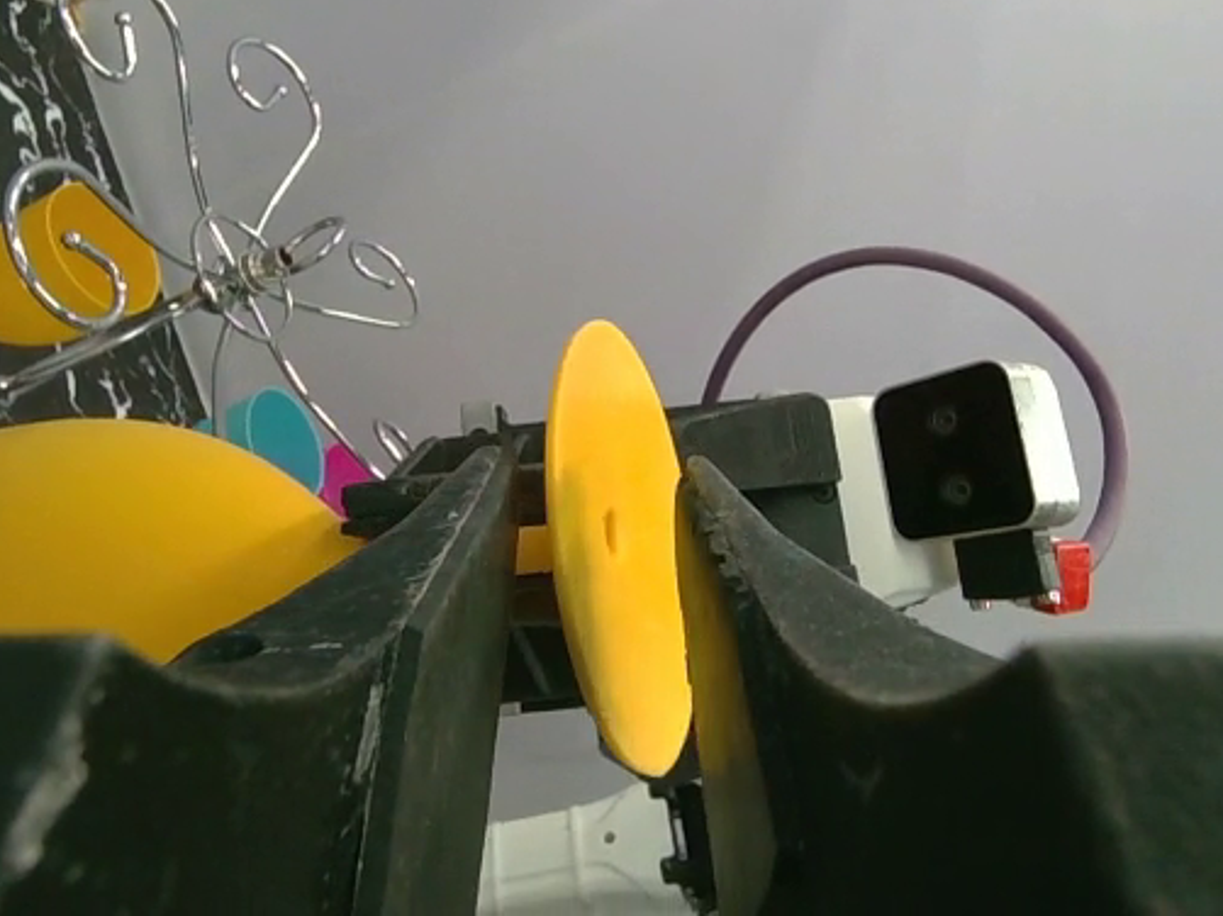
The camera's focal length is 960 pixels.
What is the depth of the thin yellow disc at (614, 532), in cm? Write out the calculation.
True size ≈ 7.0 cm
Edge pixels: (604, 322), (627, 764)
Size in the image = √((627 - 604)² + (764 - 322)²) = 443 px
Distance from the camera = focal length · true size / size in the image = 960 · 7.0 / 443 = 15.2 cm
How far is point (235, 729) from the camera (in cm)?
4.6
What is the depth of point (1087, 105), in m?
0.709
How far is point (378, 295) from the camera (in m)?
0.864
